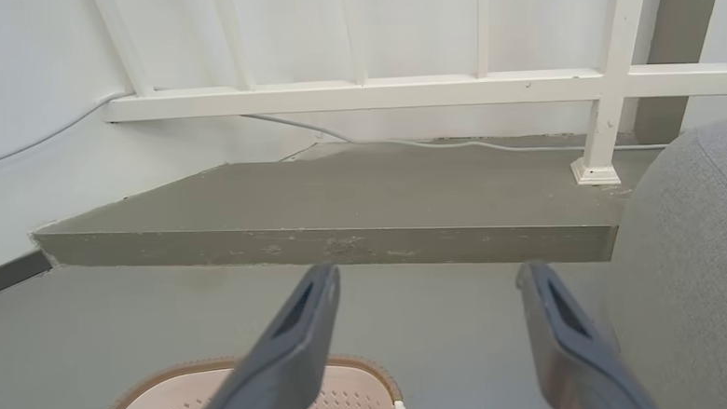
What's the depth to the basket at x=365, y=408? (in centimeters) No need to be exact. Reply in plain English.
The basket at x=365, y=408 is at a depth of 45 cm.
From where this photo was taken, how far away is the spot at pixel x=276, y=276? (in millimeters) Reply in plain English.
The spot at pixel x=276, y=276 sits 803 mm from the camera.
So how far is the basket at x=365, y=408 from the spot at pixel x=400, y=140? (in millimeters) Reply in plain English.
A straight line from the basket at x=365, y=408 to the spot at pixel x=400, y=140 would be 690 mm long.
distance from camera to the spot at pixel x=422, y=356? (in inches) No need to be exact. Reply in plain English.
The spot at pixel x=422, y=356 is at a depth of 24 in.
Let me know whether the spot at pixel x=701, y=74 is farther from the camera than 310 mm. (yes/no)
yes
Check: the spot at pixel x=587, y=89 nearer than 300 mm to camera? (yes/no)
no
